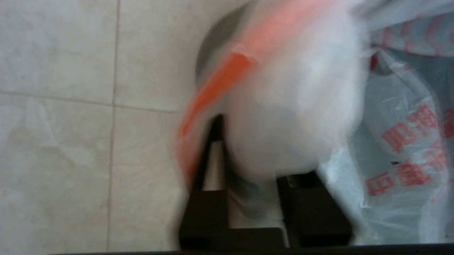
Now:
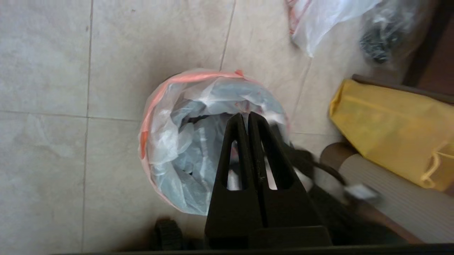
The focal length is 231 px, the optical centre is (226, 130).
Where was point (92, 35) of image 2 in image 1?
out of view
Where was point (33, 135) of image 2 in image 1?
[36, 130]
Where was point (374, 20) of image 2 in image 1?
out of view
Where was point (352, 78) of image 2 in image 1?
out of view
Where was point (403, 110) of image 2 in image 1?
out of view
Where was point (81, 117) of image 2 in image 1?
[104, 105]
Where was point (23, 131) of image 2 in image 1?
[21, 123]
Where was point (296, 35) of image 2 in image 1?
out of view
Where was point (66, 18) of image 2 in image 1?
out of view
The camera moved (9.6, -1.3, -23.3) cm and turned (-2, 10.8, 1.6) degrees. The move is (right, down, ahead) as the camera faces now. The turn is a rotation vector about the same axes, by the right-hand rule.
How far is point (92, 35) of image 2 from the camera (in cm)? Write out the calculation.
Same point in image 1: out of view, so can't triangulate
Depth by eye ≈ 48.9 cm
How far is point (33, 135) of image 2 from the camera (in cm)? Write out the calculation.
Same point in image 1: (36, 130)
Lens distortion: small
With the camera's turn undone = (36, 130) rotated by (2, -10.8, -1.6) degrees = (-52, 128)
Shift in x = -52 - 33 = -85 px
Pixels from centre = -52 - 226 = -278 px
Depth = (focal length * move right - pixels from centre * move ahead) / shift = (231 * 9.6 - (-278) * (-23.3)) / (-85) = (2217.6 - 6477.4) / (-85) = -4259.8 / (-85) = 50.1 cm
